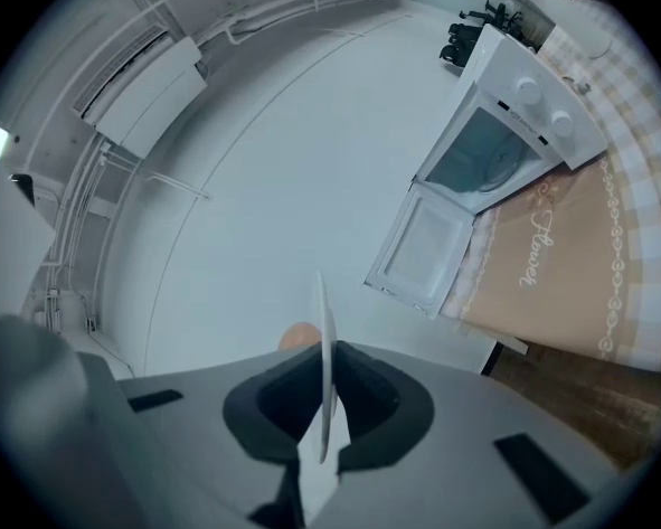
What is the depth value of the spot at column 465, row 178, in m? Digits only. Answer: 0.424
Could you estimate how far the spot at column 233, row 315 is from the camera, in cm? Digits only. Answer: 82.3
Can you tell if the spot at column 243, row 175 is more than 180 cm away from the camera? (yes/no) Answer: no
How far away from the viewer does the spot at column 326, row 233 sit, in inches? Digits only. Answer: 32.1
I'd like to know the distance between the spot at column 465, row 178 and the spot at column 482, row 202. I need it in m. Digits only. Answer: 0.113
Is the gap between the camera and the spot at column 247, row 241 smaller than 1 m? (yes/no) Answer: yes
